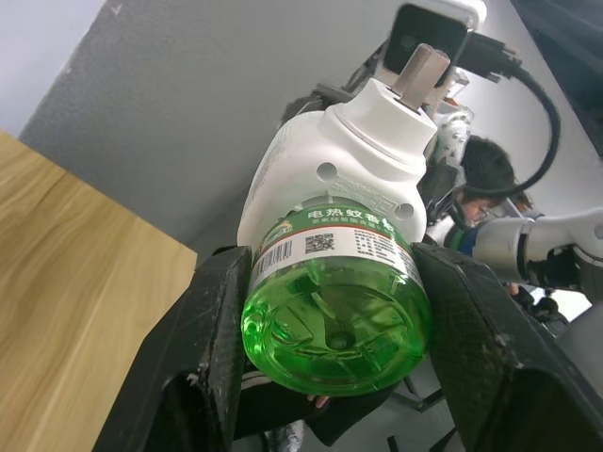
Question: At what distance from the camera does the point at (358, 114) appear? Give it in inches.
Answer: approx. 4.5 inches

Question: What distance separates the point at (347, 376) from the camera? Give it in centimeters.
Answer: approx. 8.9 centimeters

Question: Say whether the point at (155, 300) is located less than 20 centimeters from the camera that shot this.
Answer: no

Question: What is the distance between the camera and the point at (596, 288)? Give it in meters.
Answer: approx. 0.267 meters

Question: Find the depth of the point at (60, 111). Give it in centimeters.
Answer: approx. 62.7 centimeters

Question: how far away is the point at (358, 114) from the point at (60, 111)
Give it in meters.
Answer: approx. 0.679 meters

